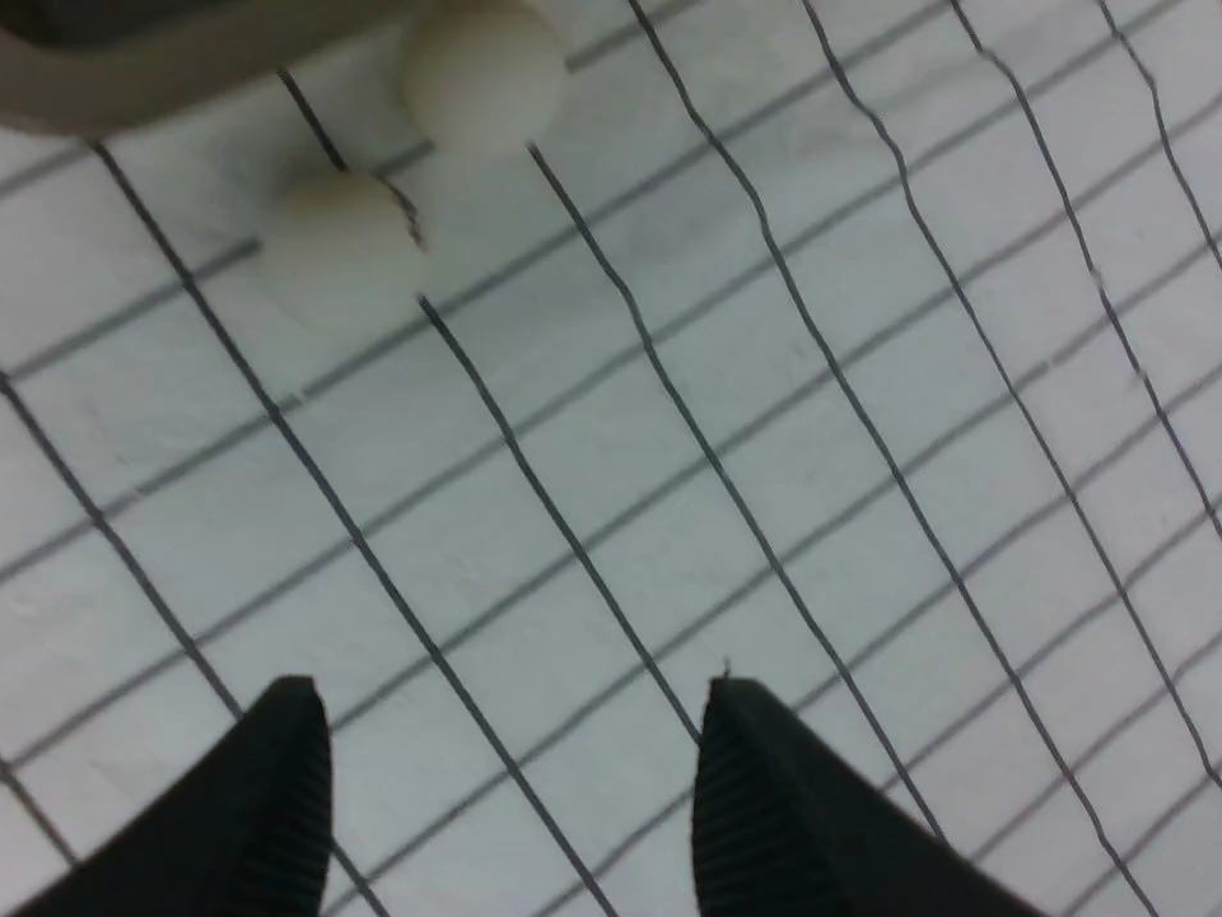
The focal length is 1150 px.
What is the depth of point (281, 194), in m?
0.286
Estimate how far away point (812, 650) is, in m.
0.333
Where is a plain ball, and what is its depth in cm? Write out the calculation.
Position in the image: (486, 71)
Endpoints: (401, 78), (567, 78)
Size in pixels = 567 - 401 = 166 px
True size ≈ 4.1 cm
Distance from the camera = focal length * true size / size in pixels = 1150 * 4.1 / 166 = 28.4 cm
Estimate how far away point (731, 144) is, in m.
0.324
